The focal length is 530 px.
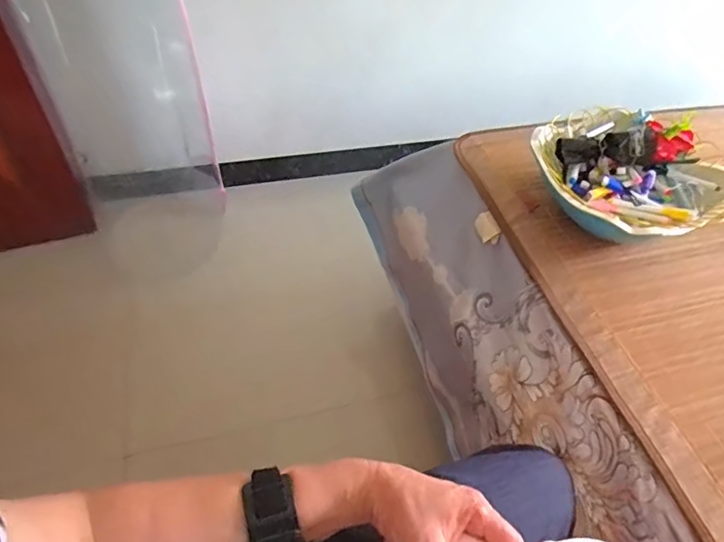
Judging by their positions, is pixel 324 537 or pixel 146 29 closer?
pixel 324 537

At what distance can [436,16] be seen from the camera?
1333mm

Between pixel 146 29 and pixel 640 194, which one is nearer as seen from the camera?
pixel 640 194

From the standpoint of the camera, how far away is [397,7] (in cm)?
123.3

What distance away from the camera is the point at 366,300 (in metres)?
1.599

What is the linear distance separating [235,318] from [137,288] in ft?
0.911

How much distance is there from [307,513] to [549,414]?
40.7 centimetres

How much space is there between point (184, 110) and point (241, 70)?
204 mm

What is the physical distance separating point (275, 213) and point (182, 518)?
4.003ft

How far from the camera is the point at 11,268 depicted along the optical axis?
1332mm

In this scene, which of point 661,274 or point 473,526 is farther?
point 661,274

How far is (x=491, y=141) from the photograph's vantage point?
967 mm

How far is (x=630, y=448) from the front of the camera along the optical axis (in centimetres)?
59.2

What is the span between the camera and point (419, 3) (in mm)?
1276

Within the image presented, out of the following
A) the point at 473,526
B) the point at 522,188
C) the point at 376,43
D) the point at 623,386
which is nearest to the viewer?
the point at 473,526

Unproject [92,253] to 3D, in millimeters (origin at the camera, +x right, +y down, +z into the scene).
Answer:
(-693, -47, 1408)

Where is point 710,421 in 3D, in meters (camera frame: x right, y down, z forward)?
(0.402, 0.173, 0.590)

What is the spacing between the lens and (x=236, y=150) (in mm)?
1472

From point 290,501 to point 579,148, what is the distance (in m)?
0.654

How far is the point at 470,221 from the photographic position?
2.817 feet

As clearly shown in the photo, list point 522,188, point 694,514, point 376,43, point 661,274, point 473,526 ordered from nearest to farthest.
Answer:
point 473,526 → point 694,514 → point 661,274 → point 522,188 → point 376,43

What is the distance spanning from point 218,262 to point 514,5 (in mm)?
1094

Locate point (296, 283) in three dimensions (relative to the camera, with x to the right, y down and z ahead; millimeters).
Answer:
(-190, 37, 1576)
